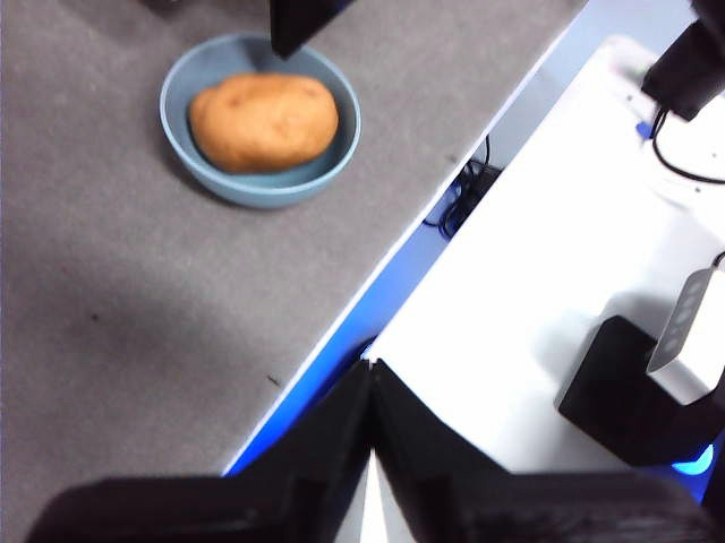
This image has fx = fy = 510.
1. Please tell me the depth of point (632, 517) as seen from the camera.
From where the picture was taken, point (632, 517) is about 0.052 metres away.
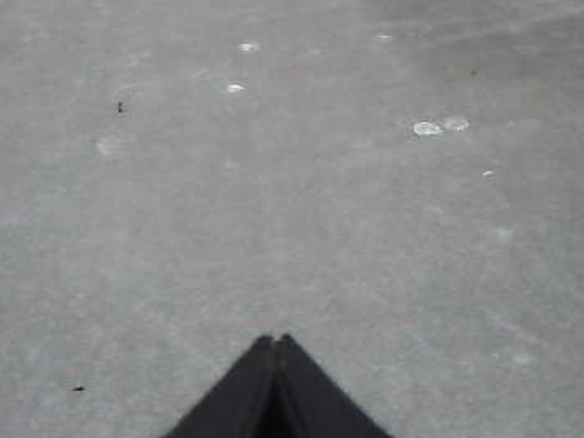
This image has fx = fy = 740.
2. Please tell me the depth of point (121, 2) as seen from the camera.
From where the picture was taken, point (121, 2) is about 0.650 metres away.
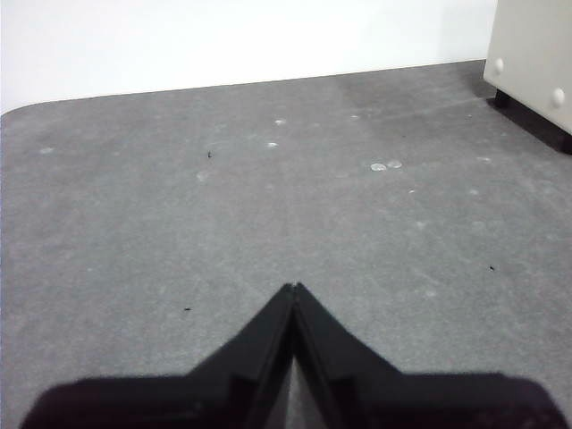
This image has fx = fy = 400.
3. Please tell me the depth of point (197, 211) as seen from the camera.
From where the picture was taken, point (197, 211) is about 0.379 metres away.
